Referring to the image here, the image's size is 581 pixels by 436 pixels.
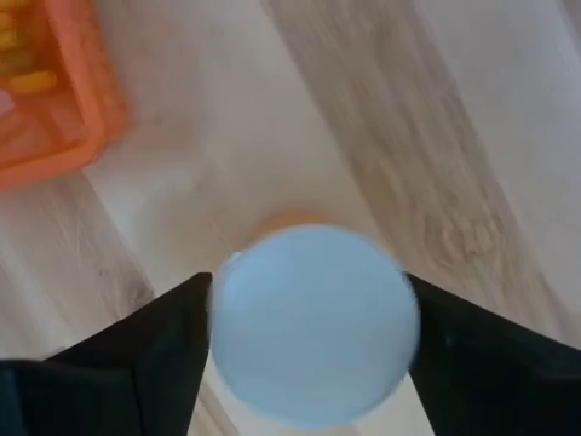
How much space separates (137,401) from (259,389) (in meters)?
0.030

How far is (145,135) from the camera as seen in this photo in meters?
0.141

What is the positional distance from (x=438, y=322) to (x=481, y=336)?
0.47 inches

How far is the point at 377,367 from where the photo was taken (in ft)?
0.277

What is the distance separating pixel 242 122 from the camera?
14.2 centimetres

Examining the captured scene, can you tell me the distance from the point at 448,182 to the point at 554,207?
0.041m

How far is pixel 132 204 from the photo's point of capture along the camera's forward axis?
0.144 meters

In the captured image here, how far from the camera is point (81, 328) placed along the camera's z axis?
149 millimetres

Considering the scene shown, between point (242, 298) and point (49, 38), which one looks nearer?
point (242, 298)

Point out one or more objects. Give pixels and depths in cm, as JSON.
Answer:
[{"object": "white cap", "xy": [311, 325], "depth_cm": 8.2}]

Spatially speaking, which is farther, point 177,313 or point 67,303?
point 67,303

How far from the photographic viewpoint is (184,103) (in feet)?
0.460

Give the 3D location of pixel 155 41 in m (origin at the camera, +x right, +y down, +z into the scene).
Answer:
(-0.048, -0.063, 0.137)

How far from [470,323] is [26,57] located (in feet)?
0.513

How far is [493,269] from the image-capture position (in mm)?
152

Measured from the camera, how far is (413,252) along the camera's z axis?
150 millimetres

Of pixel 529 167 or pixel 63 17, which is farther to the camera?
pixel 529 167

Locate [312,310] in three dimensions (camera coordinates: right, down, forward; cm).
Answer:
(0.5, 1.9, 8.2)
